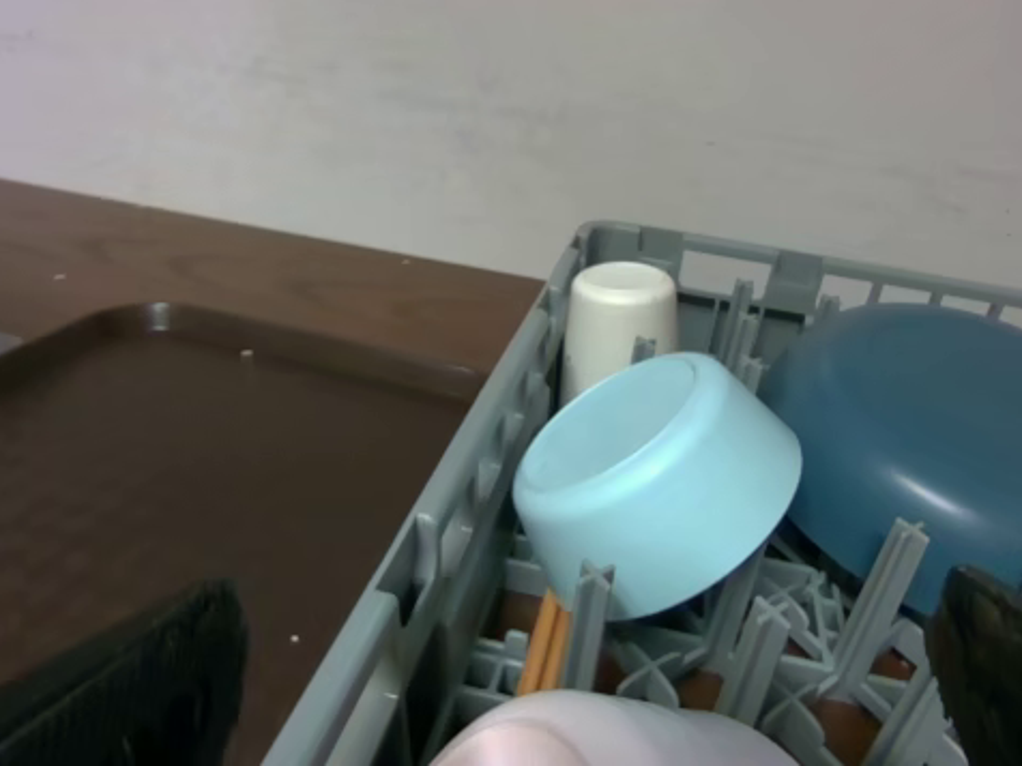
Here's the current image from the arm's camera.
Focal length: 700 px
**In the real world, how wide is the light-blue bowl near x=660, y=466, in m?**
Approximately 0.102m

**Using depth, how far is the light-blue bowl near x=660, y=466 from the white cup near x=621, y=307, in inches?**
Approximately 5.6in

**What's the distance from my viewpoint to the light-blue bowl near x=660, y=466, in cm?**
Approximately 23.3cm

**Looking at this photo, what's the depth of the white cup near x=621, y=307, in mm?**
Approximately 359mm

